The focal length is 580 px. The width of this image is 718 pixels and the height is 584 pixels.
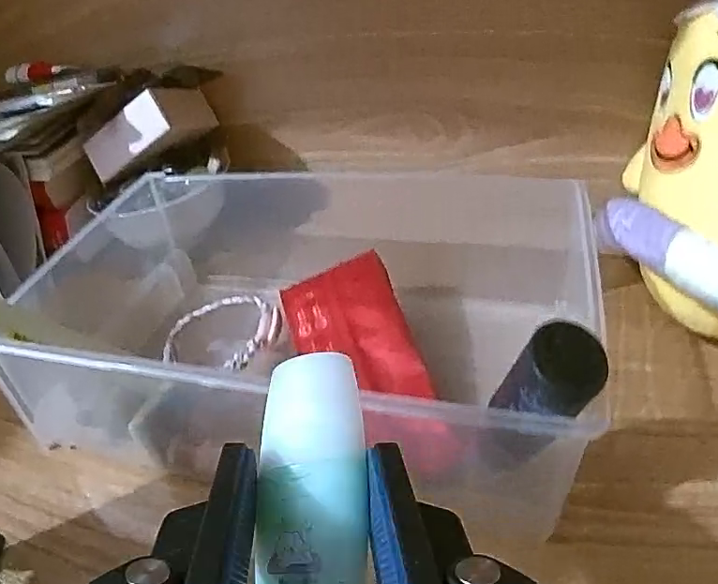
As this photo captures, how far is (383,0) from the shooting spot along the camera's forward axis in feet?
1.133

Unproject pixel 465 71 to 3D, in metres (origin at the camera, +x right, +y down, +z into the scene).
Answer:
(0.072, -0.146, 0.361)

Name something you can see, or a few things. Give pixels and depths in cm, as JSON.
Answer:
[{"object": "light teal tube", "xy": [310, 515], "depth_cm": 10.5}, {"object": "bin", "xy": [221, 383], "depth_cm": 18.8}, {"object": "red packet", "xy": [362, 336], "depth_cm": 27.5}, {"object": "dark bottle", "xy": [549, 379], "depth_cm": 15.4}]

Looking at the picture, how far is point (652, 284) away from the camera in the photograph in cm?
27.1

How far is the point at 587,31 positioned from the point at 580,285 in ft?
0.633

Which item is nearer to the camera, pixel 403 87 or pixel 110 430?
pixel 110 430

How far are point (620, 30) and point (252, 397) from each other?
0.313 meters

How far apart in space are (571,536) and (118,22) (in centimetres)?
45.2

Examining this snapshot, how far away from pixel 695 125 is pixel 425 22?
0.190 meters

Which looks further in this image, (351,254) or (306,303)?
(351,254)

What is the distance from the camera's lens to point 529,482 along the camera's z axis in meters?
0.179

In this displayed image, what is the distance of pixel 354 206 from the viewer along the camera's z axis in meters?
0.316

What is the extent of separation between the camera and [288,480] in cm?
11.0

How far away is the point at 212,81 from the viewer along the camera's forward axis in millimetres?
407

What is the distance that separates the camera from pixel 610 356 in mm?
280

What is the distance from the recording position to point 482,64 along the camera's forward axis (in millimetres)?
355

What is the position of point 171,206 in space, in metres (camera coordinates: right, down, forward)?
(-0.117, -0.055, 0.348)

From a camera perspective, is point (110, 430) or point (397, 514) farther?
point (110, 430)
